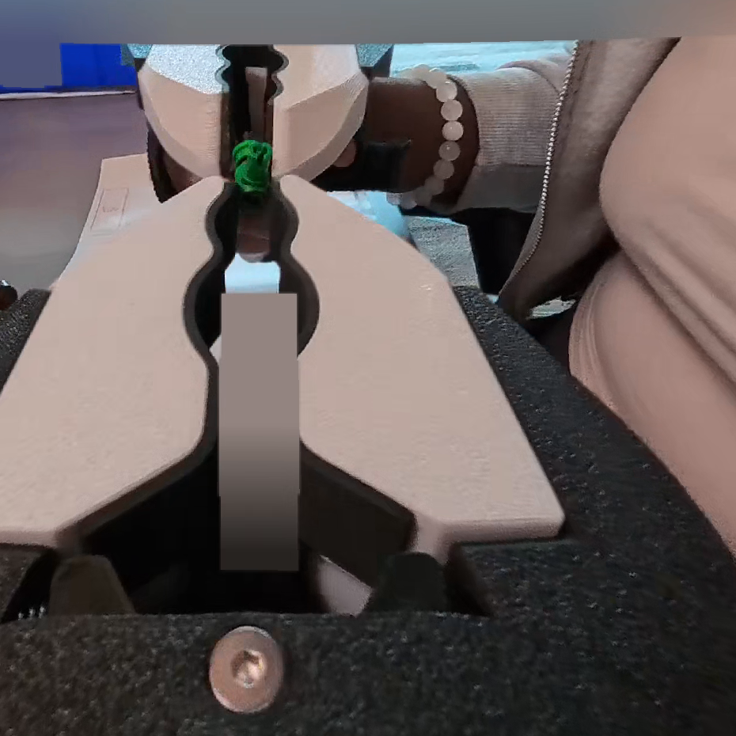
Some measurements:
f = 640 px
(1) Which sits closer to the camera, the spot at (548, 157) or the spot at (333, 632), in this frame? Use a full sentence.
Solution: Between the spot at (333, 632) and the spot at (548, 157), the nearer to the camera turns out to be the spot at (333, 632).
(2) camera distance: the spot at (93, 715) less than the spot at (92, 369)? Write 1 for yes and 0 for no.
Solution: 1
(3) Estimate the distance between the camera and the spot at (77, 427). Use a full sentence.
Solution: In camera coordinates, the spot at (77, 427) has a depth of 7 centimeters.
